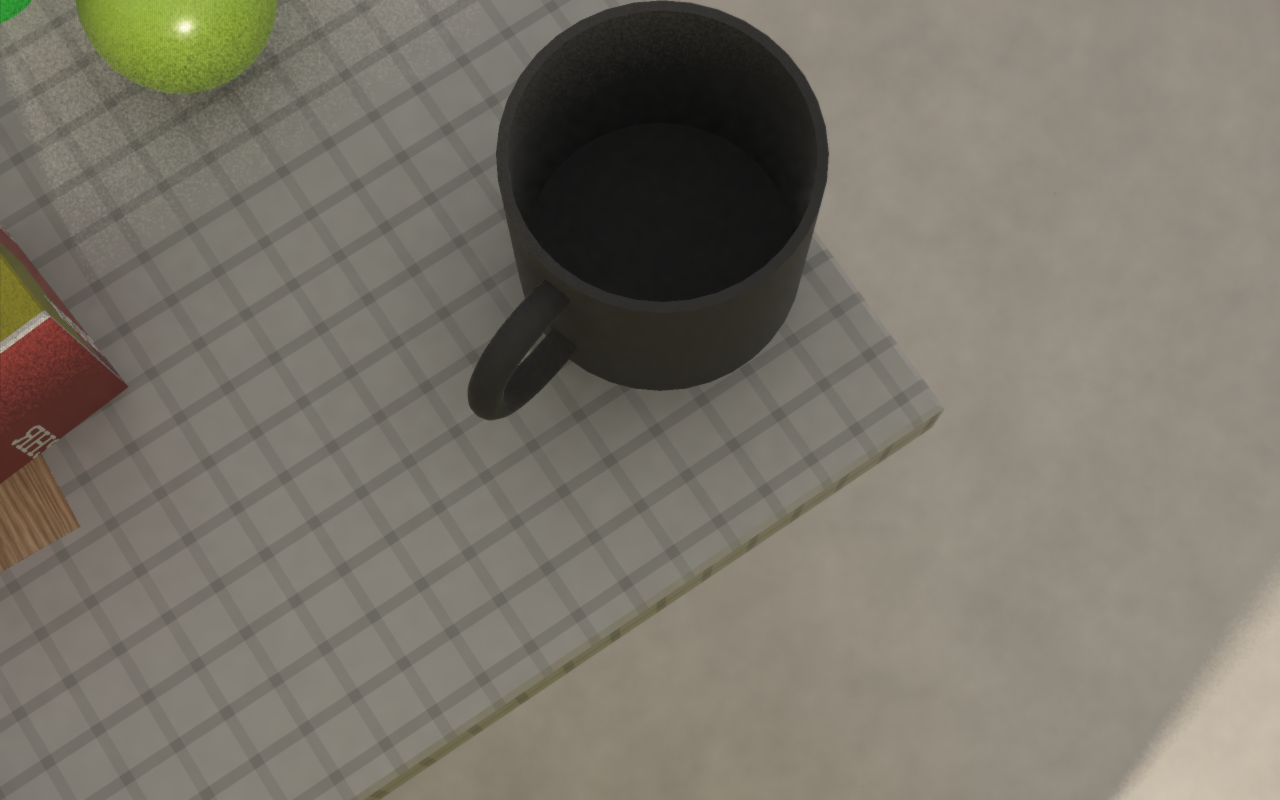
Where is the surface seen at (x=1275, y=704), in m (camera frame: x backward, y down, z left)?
(-1.244, 0.207, -0.432)

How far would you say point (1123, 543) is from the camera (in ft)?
4.170

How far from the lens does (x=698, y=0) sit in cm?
137.0

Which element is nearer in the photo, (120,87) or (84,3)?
(84,3)

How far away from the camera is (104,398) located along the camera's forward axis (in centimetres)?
55.2

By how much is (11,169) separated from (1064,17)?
0.966 m

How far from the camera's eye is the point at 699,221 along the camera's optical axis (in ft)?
1.859

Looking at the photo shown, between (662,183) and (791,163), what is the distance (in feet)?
0.163

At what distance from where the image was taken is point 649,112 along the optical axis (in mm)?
566

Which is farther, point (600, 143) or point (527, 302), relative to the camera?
point (600, 143)

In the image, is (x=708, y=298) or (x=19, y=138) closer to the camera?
(x=708, y=298)

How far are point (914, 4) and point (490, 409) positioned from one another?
94.7 cm

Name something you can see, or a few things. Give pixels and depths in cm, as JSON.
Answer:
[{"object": "mug", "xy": [652, 201], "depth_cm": 56.8}]

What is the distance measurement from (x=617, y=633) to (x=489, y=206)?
0.454 ft

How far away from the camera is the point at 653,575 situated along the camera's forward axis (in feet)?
1.786

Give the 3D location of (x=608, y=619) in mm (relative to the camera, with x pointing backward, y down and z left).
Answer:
(-541, 65, 9)

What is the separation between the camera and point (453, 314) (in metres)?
0.564

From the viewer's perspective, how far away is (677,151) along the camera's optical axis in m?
0.572
